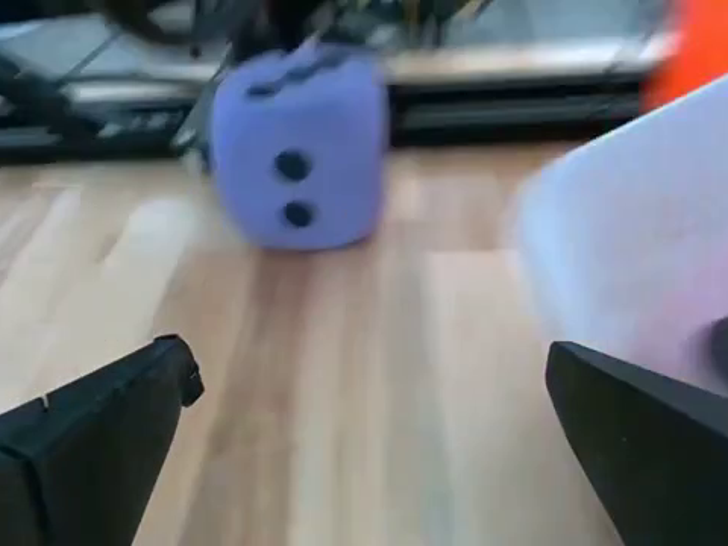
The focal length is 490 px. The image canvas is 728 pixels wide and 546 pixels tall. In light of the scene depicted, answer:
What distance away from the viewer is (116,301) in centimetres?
23.7

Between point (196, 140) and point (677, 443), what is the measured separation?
296 mm

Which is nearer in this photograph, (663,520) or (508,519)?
(663,520)

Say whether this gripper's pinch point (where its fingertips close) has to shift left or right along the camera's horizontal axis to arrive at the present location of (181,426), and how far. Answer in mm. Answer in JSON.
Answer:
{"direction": "left", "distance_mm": 72}

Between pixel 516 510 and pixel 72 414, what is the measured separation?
0.462 ft

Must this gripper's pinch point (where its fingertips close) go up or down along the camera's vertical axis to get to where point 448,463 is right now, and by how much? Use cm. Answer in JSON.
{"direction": "down", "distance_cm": 4.6}

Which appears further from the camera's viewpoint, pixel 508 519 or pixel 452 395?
pixel 452 395

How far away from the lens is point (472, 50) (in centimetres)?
44.2

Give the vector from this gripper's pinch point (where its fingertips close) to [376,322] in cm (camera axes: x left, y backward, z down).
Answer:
(-0.4, -11.0, 0.3)

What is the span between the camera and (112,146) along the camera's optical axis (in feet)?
1.075

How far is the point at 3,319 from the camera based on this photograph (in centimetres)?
23.2

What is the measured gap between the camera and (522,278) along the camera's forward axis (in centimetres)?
23.5

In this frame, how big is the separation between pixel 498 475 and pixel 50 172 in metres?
0.346

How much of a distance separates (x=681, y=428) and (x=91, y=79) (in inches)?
21.33

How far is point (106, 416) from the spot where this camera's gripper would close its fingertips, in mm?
55

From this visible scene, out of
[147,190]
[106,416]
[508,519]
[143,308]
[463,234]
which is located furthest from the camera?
[147,190]

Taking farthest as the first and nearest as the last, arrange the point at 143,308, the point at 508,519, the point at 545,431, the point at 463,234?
the point at 463,234 → the point at 143,308 → the point at 545,431 → the point at 508,519

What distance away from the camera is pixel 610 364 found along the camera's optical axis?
95 millimetres

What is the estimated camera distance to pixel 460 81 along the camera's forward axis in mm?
356

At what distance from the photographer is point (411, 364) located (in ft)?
0.664

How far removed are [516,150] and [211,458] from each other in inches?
9.89

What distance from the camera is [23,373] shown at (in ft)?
0.678

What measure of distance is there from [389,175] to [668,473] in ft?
0.810

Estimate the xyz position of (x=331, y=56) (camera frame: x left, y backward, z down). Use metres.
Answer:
(0.016, -0.236, -0.103)

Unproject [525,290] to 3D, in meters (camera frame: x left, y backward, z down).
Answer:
(-0.072, -0.229, 0.008)

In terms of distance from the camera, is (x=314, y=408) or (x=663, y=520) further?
(x=314, y=408)

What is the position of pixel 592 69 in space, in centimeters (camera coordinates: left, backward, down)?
(-15.5, -35.0, -13.9)
